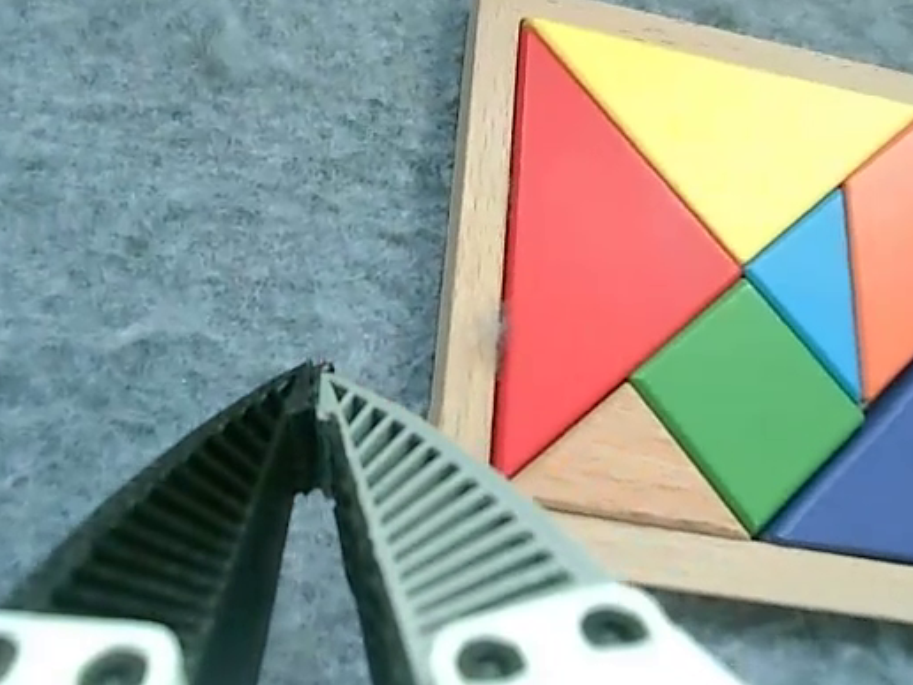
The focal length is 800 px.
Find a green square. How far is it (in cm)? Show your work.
Location: (738, 388)
Opposite edges: (683, 329), (809, 477)
Span in pixels = sqrt((809 - 683)**2 + (477 - 329)**2) = 194 px
Physical span ~ 3.5 cm
Distance from the camera = focal length * physical span / span in pixels = 800 * 3.5 / 194 = 14.4 cm
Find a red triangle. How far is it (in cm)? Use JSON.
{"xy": [613, 264], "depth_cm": 15.5}
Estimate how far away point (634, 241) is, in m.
0.158
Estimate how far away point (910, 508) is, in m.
0.150
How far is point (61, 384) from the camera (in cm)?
13.9
